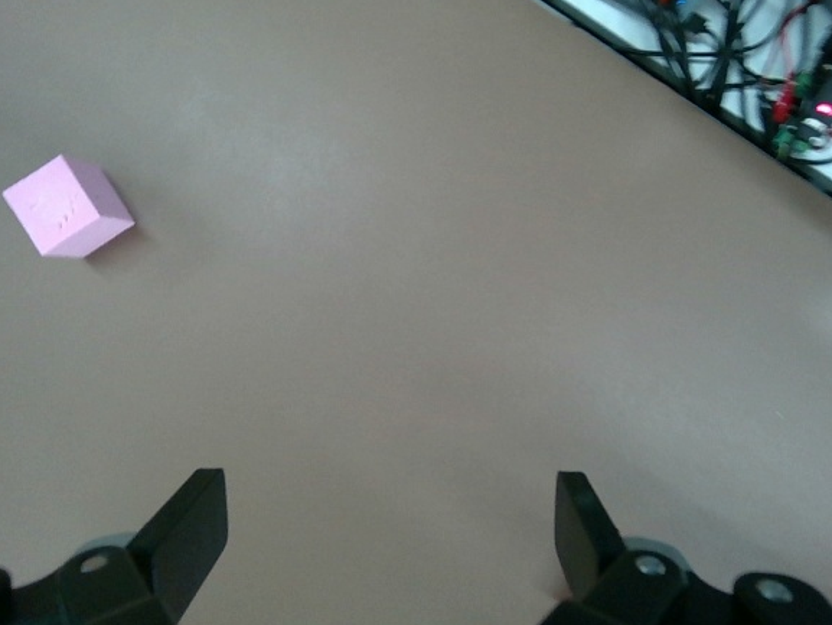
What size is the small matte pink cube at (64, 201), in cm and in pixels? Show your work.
Actual size ≈ 8.1 cm
Edge pixels: (42, 166), (94, 249)
Size in pixels = √((94 - 42)² + (249 - 166)²) = 98 px
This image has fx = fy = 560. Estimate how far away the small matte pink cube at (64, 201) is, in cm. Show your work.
Depth = focal length × actual size / size in pixels = 560 × 8.1 / 98 = 46.3 cm
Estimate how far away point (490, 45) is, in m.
0.525
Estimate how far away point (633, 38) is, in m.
0.525
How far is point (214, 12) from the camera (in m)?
0.521
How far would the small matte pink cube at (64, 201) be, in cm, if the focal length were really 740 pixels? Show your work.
Depth = focal length × actual size / size in pixels = 740 × 8.1 / 98 = 61.2 cm
